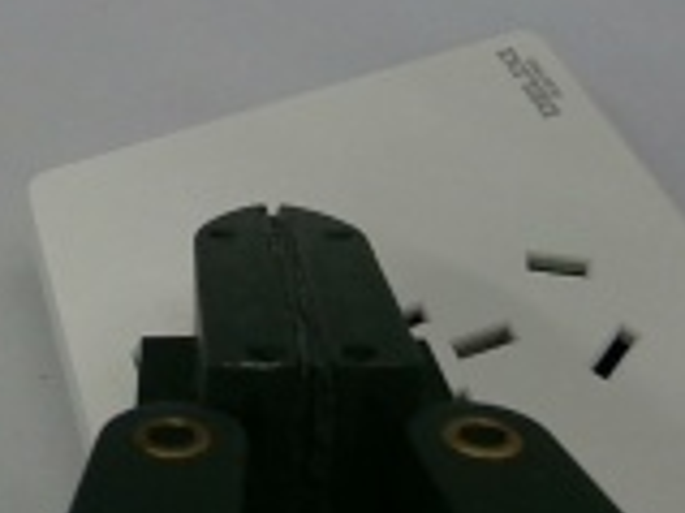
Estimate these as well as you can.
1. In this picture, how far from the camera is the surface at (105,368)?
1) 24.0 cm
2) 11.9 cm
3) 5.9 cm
2)
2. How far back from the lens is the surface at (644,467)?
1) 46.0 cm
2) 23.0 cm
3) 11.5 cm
3)
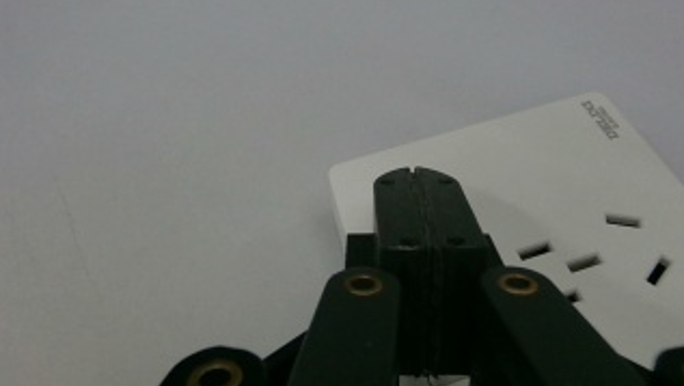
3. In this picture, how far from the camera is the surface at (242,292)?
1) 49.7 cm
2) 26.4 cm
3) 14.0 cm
3)
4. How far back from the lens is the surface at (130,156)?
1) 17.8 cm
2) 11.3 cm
1)
